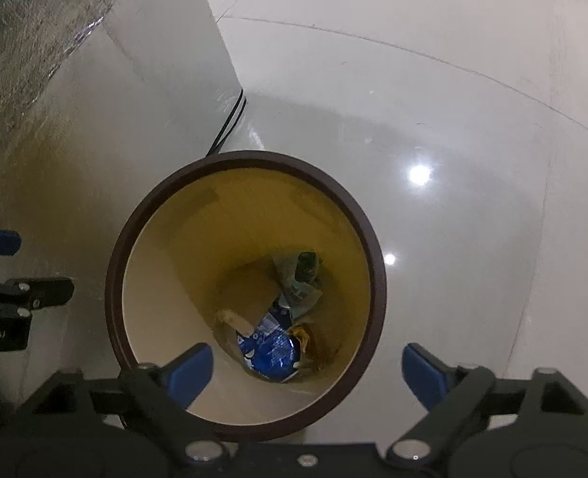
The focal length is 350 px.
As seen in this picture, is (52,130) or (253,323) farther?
(253,323)

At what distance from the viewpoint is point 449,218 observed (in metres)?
0.54

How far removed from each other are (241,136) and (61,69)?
398 mm

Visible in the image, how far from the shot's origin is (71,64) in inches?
10.18

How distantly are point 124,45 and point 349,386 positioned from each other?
401 millimetres

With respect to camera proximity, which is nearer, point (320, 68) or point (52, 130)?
point (52, 130)

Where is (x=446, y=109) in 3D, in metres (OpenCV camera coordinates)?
(0.283, -0.248, 0.593)

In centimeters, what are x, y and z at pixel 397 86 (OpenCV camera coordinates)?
(19.6, -29.8, 62.0)

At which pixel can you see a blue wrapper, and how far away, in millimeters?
[271, 349], 463 millimeters

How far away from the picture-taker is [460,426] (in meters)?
0.06

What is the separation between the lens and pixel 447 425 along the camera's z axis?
6.0 centimetres

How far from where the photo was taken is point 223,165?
0.32 metres

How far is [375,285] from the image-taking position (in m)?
0.27

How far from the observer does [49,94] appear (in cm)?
25.1

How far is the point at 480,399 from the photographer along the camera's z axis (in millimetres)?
68

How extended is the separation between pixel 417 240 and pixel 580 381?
40.0 centimetres

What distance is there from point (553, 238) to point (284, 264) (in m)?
0.47

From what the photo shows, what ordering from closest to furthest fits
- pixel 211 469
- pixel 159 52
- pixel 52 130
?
pixel 211 469 → pixel 52 130 → pixel 159 52
